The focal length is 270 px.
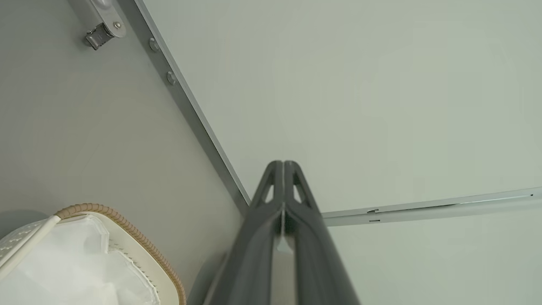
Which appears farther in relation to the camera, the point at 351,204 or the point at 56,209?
the point at 351,204

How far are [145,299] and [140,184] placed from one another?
24.6cm

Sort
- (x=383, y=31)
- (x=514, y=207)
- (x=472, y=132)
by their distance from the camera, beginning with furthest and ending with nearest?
(x=514, y=207) > (x=472, y=132) > (x=383, y=31)

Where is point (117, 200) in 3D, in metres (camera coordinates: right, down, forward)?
(-0.315, 0.099, 0.541)

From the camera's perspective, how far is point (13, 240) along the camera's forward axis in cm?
31.4

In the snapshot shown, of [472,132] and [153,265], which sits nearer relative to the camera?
[153,265]

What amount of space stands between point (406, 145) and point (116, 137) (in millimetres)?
687

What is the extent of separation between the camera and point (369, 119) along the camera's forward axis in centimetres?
65.0

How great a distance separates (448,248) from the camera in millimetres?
851

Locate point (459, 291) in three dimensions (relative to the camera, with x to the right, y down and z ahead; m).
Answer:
(0.716, 0.527, 0.960)

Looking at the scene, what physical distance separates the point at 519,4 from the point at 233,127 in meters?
0.655

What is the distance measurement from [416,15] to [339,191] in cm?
49.2

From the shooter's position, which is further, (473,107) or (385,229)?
(385,229)

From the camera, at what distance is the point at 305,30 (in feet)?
1.846

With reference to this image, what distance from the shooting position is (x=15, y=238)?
311mm

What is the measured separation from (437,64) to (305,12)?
0.977 feet

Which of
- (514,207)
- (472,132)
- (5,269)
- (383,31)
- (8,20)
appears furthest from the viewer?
(514,207)

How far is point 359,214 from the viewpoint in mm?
843

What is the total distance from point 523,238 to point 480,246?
0.384ft

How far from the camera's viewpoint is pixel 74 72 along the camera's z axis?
50.3 cm

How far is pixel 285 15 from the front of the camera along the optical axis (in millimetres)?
554

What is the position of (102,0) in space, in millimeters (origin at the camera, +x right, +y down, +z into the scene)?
(-317, -287, 489)

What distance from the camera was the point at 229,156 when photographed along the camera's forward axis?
0.811m
